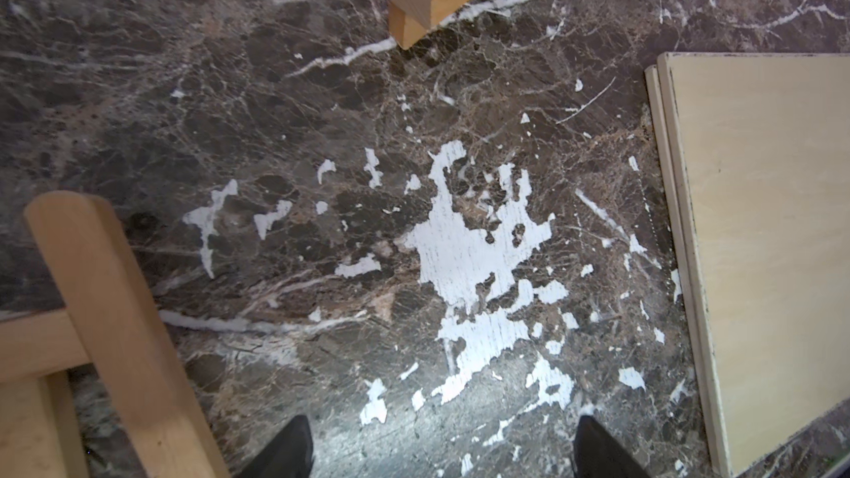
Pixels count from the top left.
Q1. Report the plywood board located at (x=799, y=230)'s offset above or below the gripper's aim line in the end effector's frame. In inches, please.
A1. Down by 1.7 inches.

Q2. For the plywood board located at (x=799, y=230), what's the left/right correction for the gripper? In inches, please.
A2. Right by 12.6 inches.

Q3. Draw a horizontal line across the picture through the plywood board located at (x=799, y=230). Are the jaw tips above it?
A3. No.

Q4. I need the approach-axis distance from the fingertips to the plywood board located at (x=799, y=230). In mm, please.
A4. 211 millimeters.

